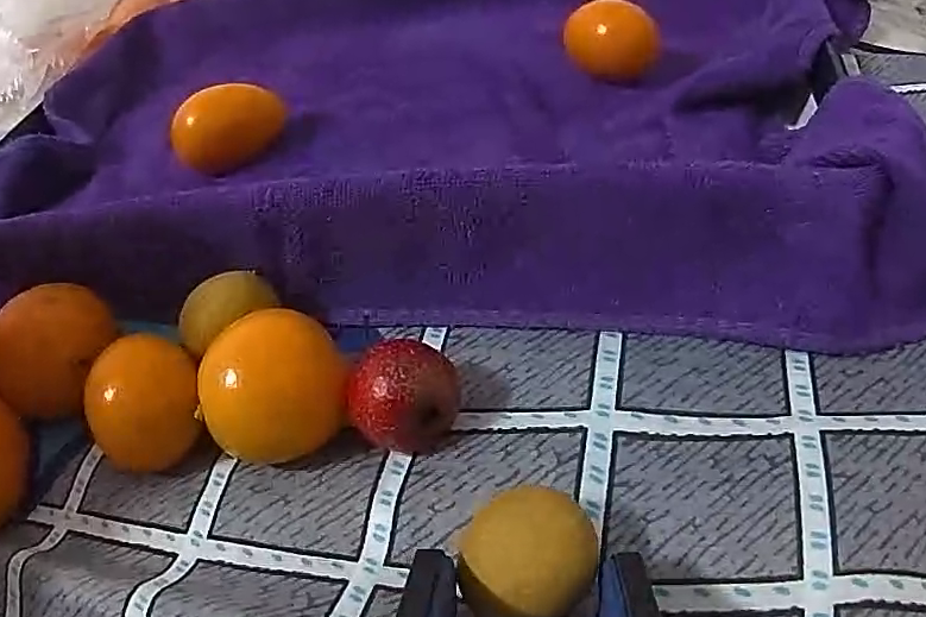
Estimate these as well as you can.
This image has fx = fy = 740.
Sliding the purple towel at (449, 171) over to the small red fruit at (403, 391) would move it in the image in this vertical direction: down.
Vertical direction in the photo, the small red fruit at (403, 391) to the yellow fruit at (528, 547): down.
